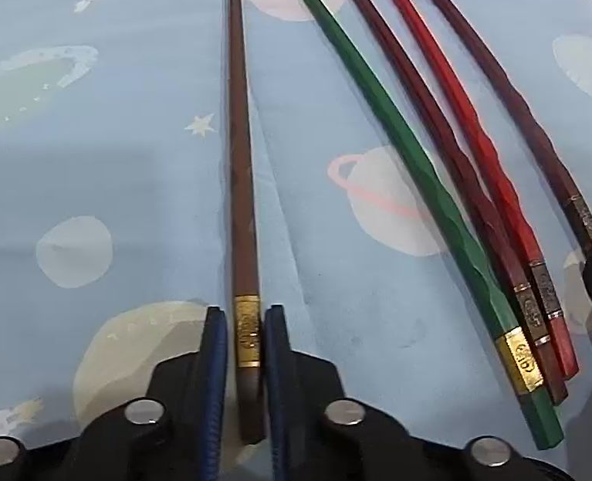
For the point at (458, 184) and the point at (89, 367), whose distance to the camera is larger? -> the point at (458, 184)
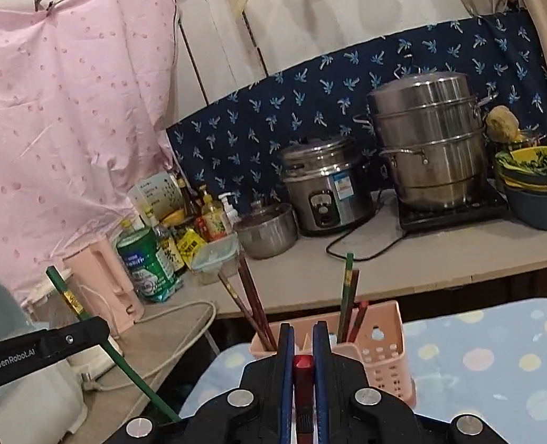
For the point at (179, 210) and the point at (48, 231), whose distance to the camera is larger? -> the point at (179, 210)
